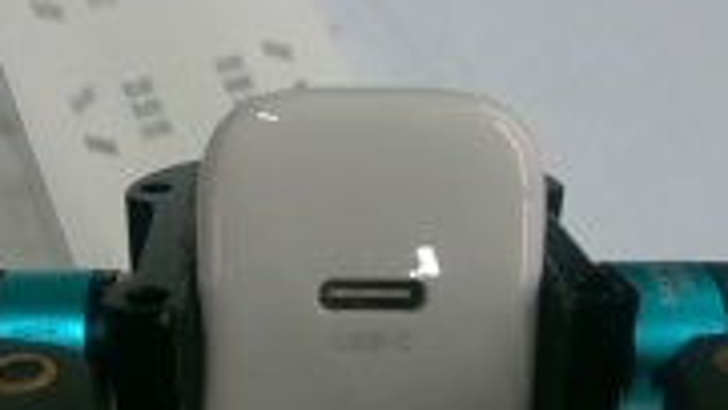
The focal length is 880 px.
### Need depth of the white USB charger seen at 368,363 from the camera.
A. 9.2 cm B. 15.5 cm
A

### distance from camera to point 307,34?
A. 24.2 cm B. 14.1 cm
A

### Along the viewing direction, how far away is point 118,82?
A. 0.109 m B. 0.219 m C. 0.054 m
B

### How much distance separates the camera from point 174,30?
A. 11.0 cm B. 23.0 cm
B

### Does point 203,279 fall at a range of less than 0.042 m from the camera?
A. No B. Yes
A

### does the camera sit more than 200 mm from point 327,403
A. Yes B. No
B

